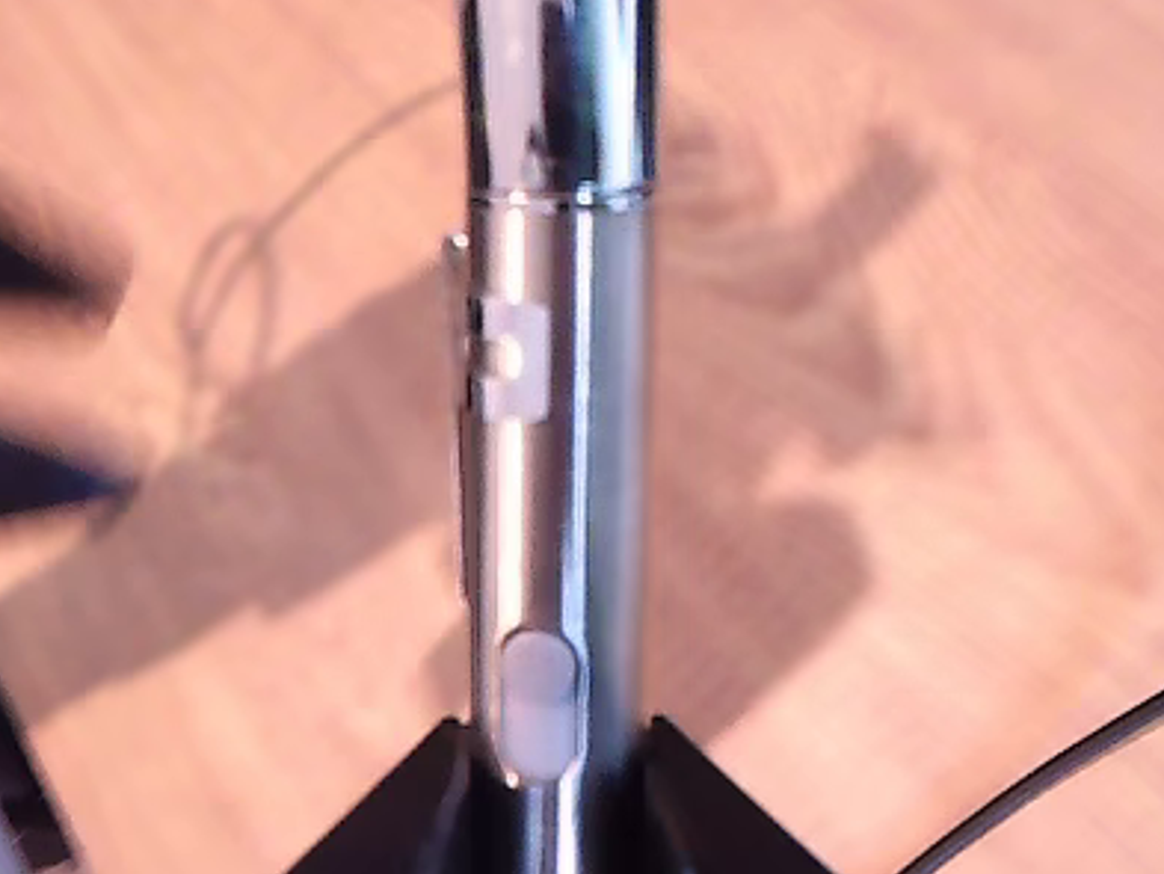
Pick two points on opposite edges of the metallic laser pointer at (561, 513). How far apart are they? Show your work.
Actual size ≈ 1.5 cm
Edge pixels: (464, 512), (642, 515)
Size in the image = √((642 - 464)² + (515 - 512)²) = 178 px
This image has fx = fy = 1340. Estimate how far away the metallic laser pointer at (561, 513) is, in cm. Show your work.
Distance = focal length × actual size / size in the image = 1340 × 1.5 / 178 = 11.3 cm
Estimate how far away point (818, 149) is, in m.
0.348
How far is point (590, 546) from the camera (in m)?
0.112
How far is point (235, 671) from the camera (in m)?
0.409
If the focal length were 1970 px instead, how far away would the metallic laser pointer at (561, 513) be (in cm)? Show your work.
Distance = focal length × actual size / size in the image = 1970 × 1.5 / 178 = 16.6 cm
